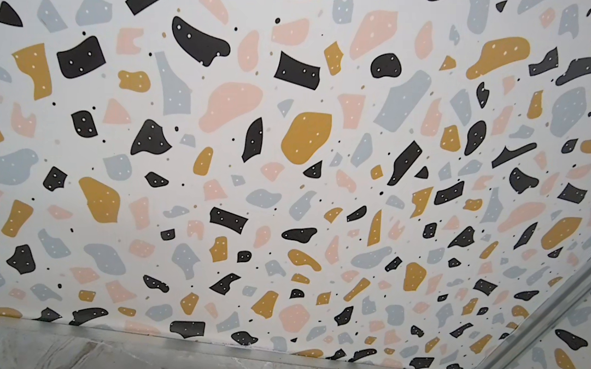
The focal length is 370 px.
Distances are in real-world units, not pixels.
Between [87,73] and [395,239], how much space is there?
464 mm

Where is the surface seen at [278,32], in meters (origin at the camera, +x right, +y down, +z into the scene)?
(-0.022, -0.140, 0.401)

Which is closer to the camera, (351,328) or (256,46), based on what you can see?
(256,46)

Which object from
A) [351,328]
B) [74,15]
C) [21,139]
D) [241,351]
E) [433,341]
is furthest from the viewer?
[433,341]

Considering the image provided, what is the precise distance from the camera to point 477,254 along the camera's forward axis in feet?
2.181

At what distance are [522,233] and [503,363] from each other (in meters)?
0.312

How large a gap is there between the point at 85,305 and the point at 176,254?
14.9 cm

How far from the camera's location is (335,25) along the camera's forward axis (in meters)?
0.420

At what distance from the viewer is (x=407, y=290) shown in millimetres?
656

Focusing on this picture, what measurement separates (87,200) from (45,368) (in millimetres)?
199

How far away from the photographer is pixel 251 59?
0.402m

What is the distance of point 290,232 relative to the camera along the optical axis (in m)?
0.520

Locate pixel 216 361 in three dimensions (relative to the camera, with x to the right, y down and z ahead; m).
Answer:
(-0.119, 0.249, 0.514)

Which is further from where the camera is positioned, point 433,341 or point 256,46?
point 433,341

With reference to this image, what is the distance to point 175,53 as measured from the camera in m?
0.371

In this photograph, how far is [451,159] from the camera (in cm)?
55.6

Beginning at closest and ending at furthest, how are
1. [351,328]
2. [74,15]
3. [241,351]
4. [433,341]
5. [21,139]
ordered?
[74,15]
[21,139]
[241,351]
[351,328]
[433,341]

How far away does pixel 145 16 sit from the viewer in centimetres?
34.8

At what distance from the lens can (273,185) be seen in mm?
477

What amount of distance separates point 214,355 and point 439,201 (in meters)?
0.395

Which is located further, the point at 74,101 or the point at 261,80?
the point at 261,80

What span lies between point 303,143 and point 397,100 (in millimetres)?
120

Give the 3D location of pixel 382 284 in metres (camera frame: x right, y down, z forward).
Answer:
(0.139, 0.159, 0.629)
